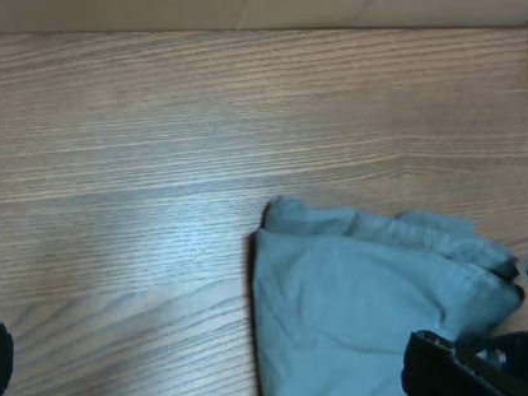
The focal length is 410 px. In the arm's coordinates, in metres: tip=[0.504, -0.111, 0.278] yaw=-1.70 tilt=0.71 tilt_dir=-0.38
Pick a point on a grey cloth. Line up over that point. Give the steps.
Grey cloth: pixel (368, 276)
Spot straight below the gripper: (142, 308)
Offset right in the picture: about 0.215 m
Offset up in the picture: about 0.030 m
Picture right, in the arm's axes = (cos(yaw), sin(yaw)) = (cos(-1.70), sin(-1.70)) = (-0.129, -0.992)
Picture up, in the arm's axes = (-sin(yaw), cos(yaw)) = (0.992, -0.129)
Move = offset right * picture right + offset up * picture up = 0.215 * (-0.129, -0.992) + 0.030 * (0.992, -0.129) = (0.002, -0.217) m
Goal = tip + move = (0.504, -0.111) + (0.002, -0.217) = (0.506, -0.328) m
Distance to move = sqrt(0.002^2 + (-0.217)^2) = 0.217 m
Lined up already (within 0.02 m)? 0.217 >= 0.02, so no
